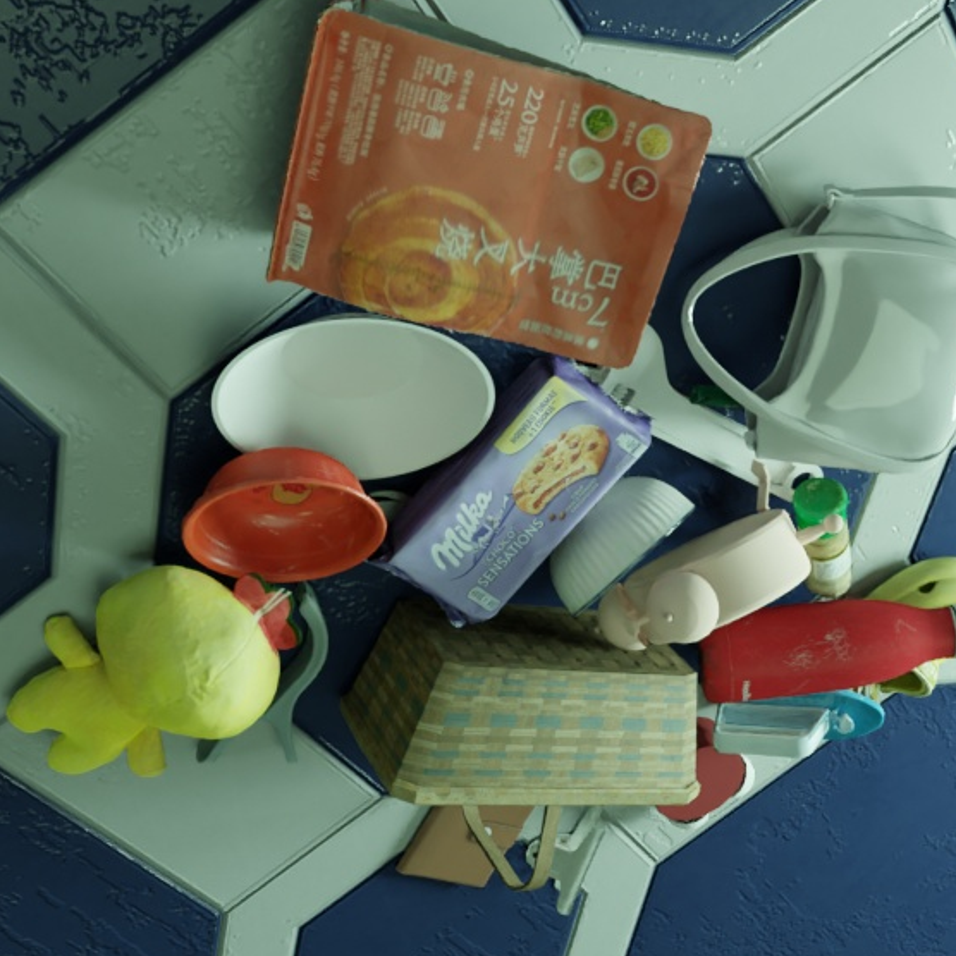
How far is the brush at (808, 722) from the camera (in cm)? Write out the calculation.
Edges: (711, 736), (884, 715)
Actual size across the line of sight ≈ 14.3 cm
Size in pixels = sqrt((884 - 711)^2 + (736 - 715)^2) = 174 px
Focal length ≈ 1580 px
Depth = focal length * actual size / size in pixels = 1580 * 14.3 / 174 = 129.9 cm
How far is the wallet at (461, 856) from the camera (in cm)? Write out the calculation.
Edges: (397, 871), (535, 809)
Actual size across the line of sight ≈ 12.5 cm
Size in pixels = sqrt((535 - 397)^2 + (871 - 809)^2) = 151 px
Depth = focal length * actual size / size in pixels = 1580 * 12.5 / 151 = 130.8 cm
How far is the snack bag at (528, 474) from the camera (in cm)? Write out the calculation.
Edges: (602, 390), (423, 592)
Actual size across the line of sight ≈ 18.4 cm
Size in pixels = sqrt((602 - 423)^2 + (592 - 390)^2) = 270 px
Depth = focal length * actual size / size in pixels = 1580 * 18.4 / 270 = 107.7 cm
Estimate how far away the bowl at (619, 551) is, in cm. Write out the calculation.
Edges: (557, 596), (669, 484)
Actual size across the line of sight ≈ 11.4 cm
Size in pixels = sqrt((669 - 557)^2 + (596 - 484)^2) = 158 px
Depth = focal length * actual size / size in pixels = 1580 * 11.4 / 158 = 114.0 cm
